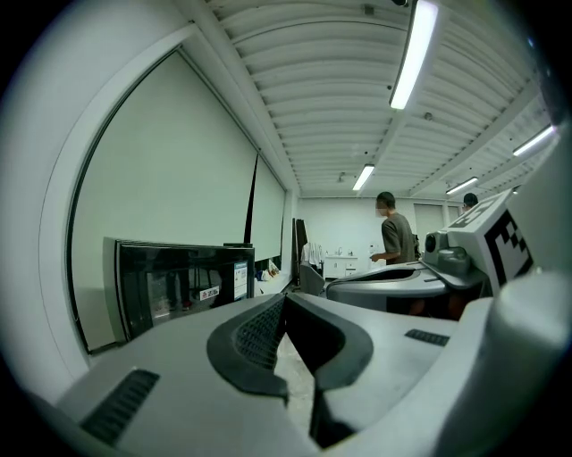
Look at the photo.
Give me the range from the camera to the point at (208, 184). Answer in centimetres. Measured from the camera, the point at (208, 184) is 121.5 cm away.
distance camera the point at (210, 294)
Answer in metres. The point at (210, 294) sits 0.291 m from the camera.
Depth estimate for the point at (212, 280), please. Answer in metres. Along the camera's viewing axis, the point at (212, 280) is 0.302 m out.
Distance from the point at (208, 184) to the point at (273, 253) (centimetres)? The direct distance between the point at (273, 253) and the point at (208, 184) works out to 220.0 cm.
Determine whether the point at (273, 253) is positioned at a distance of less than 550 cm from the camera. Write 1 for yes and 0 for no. 1
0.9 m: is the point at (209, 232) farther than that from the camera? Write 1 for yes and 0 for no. 1
